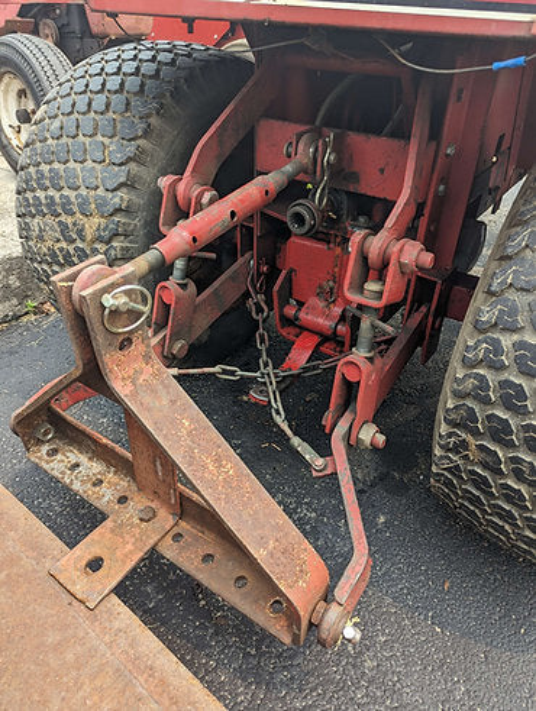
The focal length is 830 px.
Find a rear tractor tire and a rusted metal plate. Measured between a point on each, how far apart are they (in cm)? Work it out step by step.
Rear tractor tire: pixel (125, 155), depth ≈ 145.8 cm
Rusted metal plate: pixel (112, 550), depth ≈ 113.5 cm
Difference across the image ≈ 62.2 cm
Depth difference = 145.8 − 113.5 = 32.3 cm
Straight-line distance = √(difference across the image² + depth difference²) = √(62.2² + 32.3²) = 70.1 cm
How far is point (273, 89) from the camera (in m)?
1.44
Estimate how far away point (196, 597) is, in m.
1.30
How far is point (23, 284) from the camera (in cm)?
203.4
